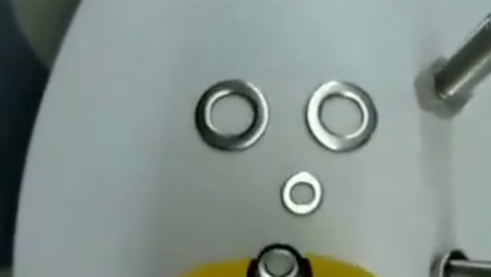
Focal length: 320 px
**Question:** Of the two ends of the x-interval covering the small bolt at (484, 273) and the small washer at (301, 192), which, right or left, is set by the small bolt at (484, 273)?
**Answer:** right

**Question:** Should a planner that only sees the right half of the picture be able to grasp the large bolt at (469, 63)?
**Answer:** yes

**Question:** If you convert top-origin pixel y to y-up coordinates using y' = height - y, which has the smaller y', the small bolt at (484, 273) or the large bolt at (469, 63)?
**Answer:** the small bolt

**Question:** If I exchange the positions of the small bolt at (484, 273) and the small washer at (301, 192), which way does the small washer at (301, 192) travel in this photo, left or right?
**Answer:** right

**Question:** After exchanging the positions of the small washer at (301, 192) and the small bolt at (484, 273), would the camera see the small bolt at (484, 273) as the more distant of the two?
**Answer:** yes

